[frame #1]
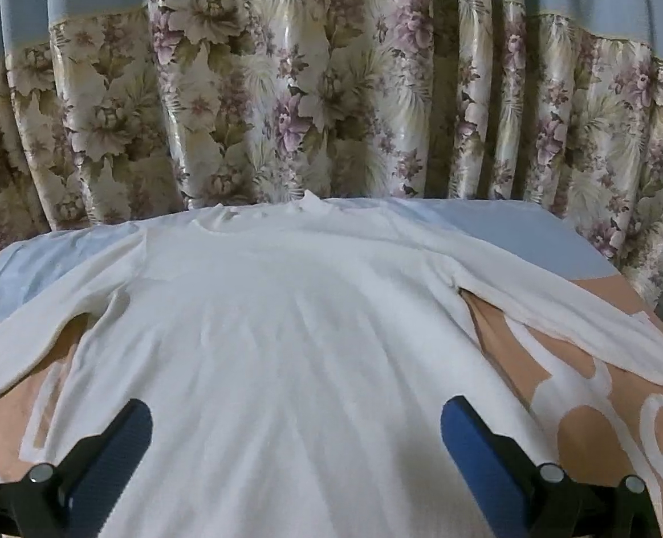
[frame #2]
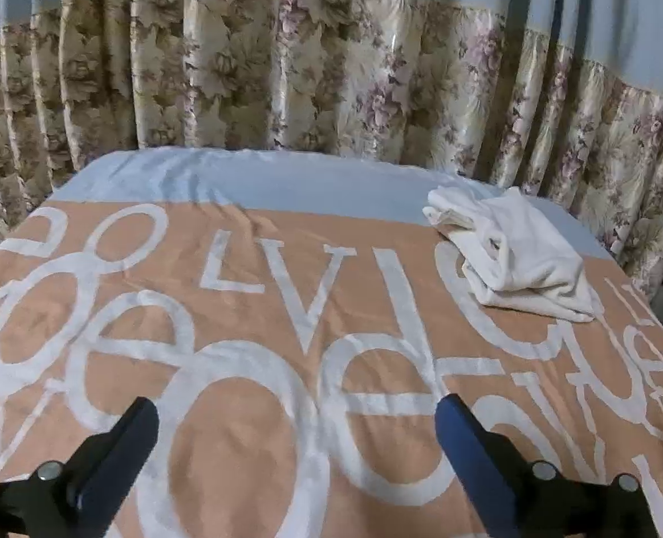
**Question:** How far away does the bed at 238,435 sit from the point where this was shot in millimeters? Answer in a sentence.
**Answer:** The picture puts the bed at 238,435 at a depth of 203 mm.

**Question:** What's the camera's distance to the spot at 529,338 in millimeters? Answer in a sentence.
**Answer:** The estimated depth of the spot at 529,338 from the camera is 322 mm.

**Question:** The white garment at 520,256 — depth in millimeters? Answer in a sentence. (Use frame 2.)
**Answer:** The distance between the lens and the white garment at 520,256 is 370 mm.

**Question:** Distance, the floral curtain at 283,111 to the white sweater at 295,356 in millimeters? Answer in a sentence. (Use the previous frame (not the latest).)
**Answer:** The Euclidean distance from the floral curtain at 283,111 to the white sweater at 295,356 measures 459 mm.

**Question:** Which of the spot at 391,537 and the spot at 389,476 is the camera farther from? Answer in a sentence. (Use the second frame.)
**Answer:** Comparing how far the spot at 391,537 and the spot at 389,476 are from the camera, the farther is the spot at 389,476.

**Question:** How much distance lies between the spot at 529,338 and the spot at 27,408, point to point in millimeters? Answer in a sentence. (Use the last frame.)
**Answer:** Between the spot at 529,338 and the spot at 27,408, the distance is 462 mm.

